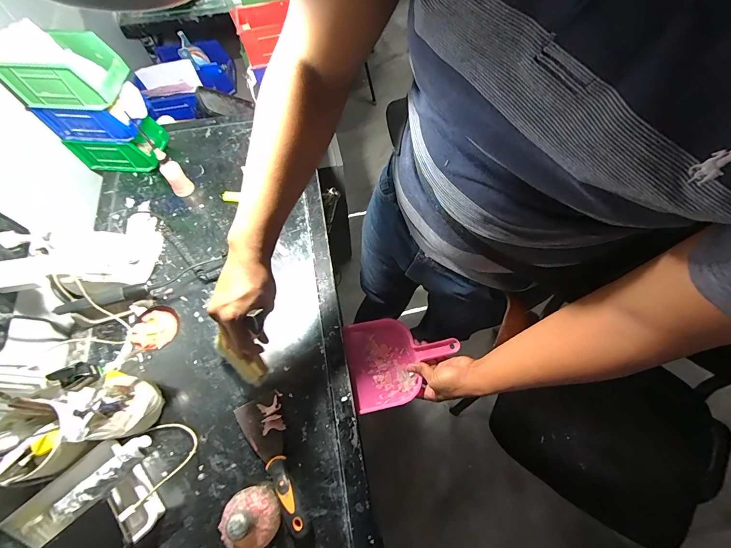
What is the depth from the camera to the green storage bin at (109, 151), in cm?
76.3
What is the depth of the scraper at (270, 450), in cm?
51.8
